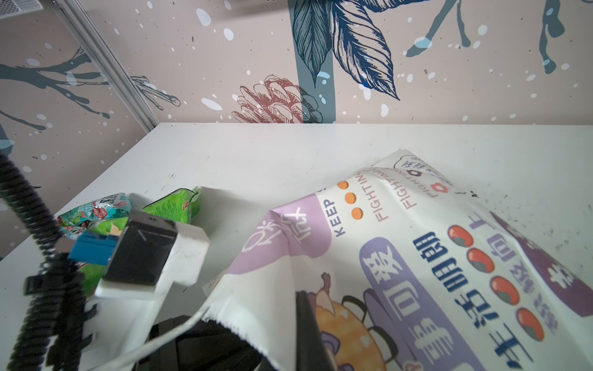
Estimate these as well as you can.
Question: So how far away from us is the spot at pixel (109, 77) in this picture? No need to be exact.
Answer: The camera is 610 mm from the spot at pixel (109, 77).

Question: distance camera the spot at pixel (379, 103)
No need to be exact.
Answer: 480 mm or so.

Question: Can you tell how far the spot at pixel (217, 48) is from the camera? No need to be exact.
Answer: The depth is 503 mm.

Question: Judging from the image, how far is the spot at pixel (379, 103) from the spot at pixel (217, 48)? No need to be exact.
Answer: approx 407 mm

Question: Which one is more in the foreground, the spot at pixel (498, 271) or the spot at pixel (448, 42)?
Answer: The spot at pixel (498, 271) is nearer the lens.

